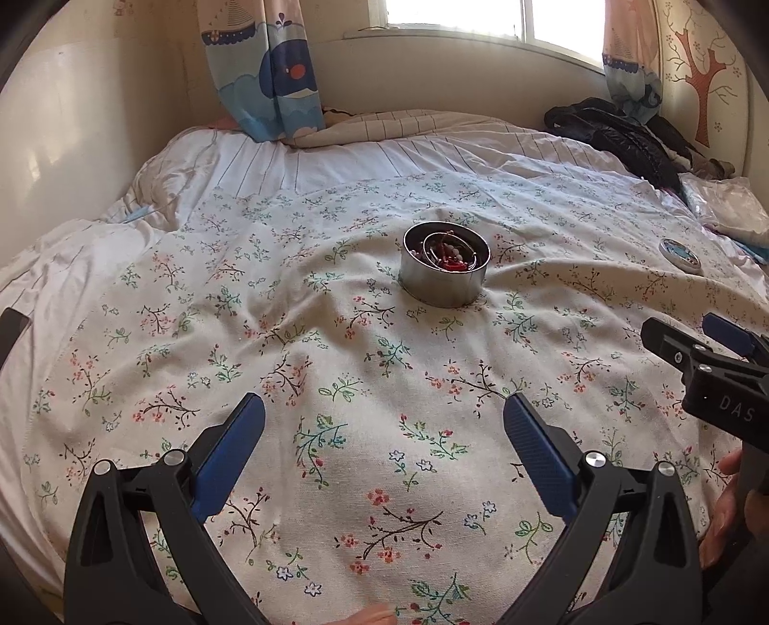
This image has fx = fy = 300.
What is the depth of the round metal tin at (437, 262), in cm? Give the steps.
Real span ≈ 9.0 cm
Opposite edges: (401, 254), (485, 274)
Span in the image = √((485 − 401)² + (274 − 254)²) = 86 px
Depth = focal length × real span ÷ span in the image = 300 × 9.0 ÷ 86 = 31.4 cm
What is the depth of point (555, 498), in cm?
6.1
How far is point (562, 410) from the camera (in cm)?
18.2
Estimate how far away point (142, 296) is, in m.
0.28
